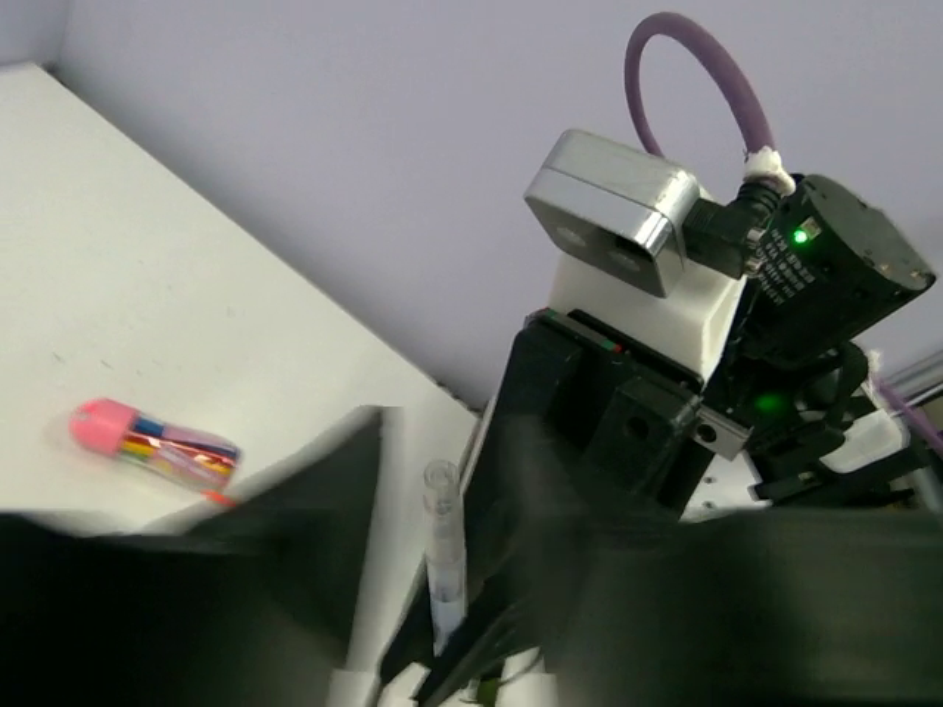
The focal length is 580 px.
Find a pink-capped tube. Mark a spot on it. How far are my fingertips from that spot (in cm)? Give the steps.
Where the fingertips would meet: pixel (448, 423), depth ≈ 14.9 cm
Pink-capped tube: pixel (155, 439), depth ≈ 48.4 cm
Forward = object depth − fingertip depth = 48.4 − 14.9 = 33.5 cm
Right of the fingertips ≈ -26.0 cm
Down from the fingertips ≈ 5.1 cm
Total distance = √(forward² + right² + down²) = √(33.5² + (-26.0)² + 5.1²) = 42.7 cm
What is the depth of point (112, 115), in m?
0.737
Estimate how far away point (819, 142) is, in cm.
55.9
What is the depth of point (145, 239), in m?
0.636
